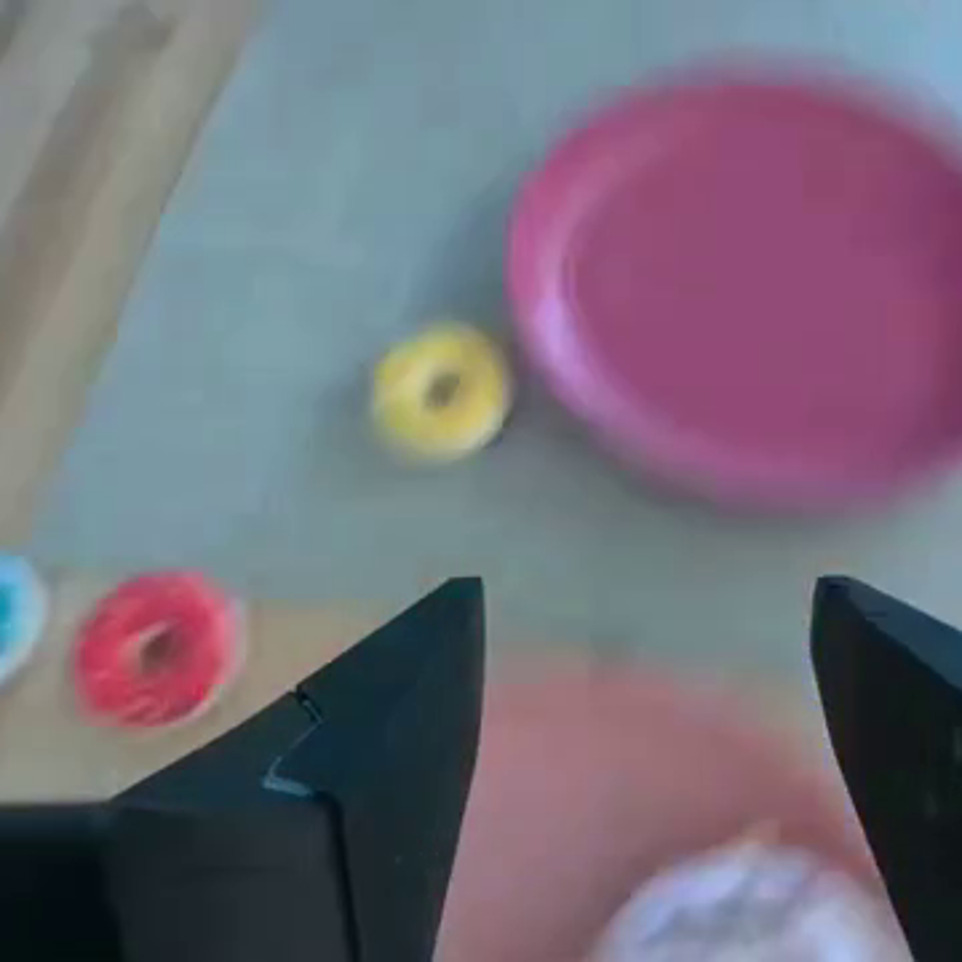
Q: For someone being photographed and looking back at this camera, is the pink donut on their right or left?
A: right
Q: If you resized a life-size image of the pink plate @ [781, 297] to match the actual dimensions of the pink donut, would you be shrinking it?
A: yes
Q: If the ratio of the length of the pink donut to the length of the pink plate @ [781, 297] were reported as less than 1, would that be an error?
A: no
